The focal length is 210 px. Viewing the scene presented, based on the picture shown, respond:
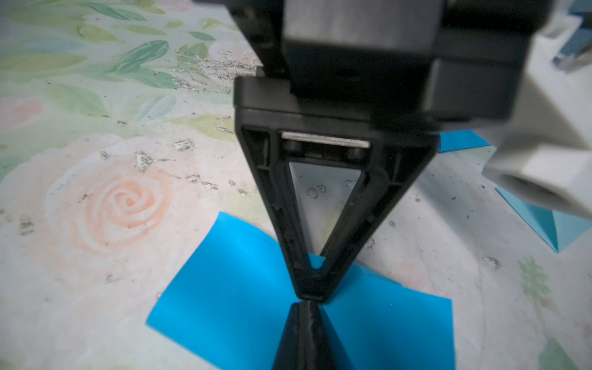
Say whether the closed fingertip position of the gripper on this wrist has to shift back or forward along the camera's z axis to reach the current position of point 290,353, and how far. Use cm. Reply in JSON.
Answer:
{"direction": "back", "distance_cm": 2.8}

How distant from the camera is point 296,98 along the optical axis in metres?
0.067

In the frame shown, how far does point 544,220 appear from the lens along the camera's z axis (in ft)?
0.588

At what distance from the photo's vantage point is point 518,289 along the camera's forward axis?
0.136 metres

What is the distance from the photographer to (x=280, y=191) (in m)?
0.085

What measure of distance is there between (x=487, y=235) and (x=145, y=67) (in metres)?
0.301

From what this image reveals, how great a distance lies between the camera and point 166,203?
11.7 cm

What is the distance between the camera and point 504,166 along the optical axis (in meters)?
0.082

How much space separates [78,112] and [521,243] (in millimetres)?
330

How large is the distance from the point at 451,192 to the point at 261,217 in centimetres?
15.7

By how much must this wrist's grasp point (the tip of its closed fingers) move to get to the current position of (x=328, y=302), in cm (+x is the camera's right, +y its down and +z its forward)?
(1.4, 0.1, 0.8)

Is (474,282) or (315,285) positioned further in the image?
(474,282)

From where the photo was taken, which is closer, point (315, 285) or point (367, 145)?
point (367, 145)

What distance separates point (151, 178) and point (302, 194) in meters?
0.092

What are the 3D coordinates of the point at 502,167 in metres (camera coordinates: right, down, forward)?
(0.081, -0.009, 0.083)

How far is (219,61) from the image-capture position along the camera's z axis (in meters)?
0.203

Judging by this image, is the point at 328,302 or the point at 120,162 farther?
the point at 120,162

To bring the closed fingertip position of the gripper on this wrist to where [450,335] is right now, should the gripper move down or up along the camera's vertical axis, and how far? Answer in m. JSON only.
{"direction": "down", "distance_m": 0.019}

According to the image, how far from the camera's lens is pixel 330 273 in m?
0.094

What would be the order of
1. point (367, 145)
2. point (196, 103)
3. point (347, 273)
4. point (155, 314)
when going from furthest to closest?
point (196, 103) → point (347, 273) → point (155, 314) → point (367, 145)

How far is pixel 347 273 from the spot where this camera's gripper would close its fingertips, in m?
0.033

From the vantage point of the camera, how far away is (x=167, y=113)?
15.3 centimetres

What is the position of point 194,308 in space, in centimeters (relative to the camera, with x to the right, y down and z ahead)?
(-4.7, 4.9, 9.3)

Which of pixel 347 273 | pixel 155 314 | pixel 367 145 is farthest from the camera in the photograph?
pixel 347 273

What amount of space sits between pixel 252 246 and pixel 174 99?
0.426ft

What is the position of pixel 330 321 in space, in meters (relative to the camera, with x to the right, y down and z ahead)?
(0.015, 0.058, 0.100)

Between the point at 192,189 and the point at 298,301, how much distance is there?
3.35 inches
